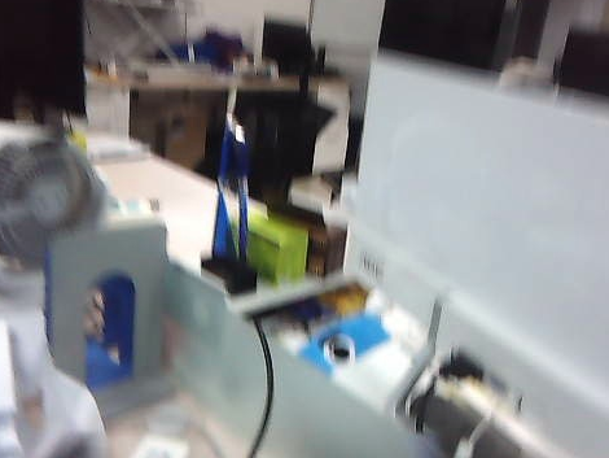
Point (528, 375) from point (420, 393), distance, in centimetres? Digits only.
11.6
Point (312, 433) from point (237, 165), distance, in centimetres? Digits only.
42.6
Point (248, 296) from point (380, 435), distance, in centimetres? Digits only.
39.8
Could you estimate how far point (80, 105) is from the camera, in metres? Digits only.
1.269
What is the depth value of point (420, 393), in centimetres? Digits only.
66.1
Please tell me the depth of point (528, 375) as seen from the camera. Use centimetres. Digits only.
61.7
